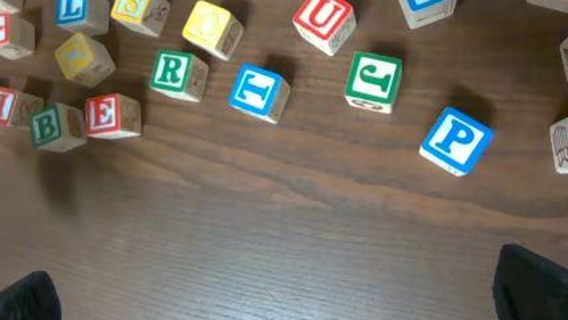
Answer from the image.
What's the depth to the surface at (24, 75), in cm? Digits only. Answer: 38.1
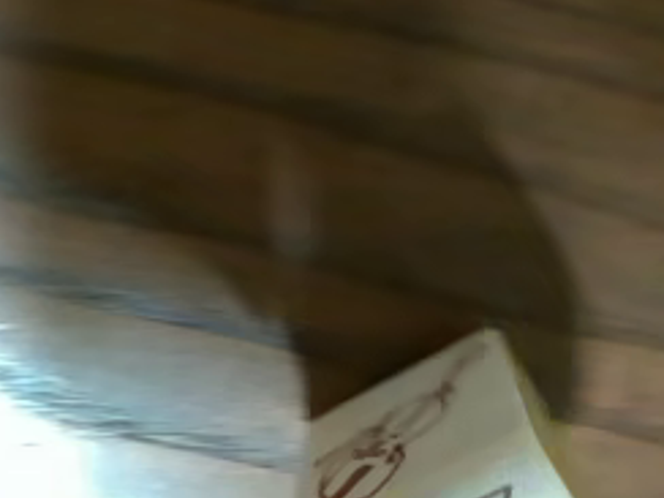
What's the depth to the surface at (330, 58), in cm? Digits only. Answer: 11.0
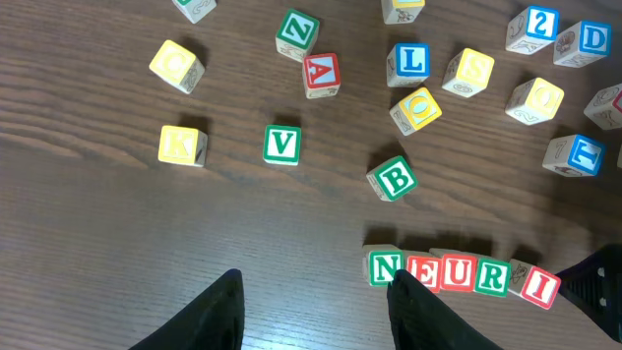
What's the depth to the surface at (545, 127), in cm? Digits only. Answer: 31.5
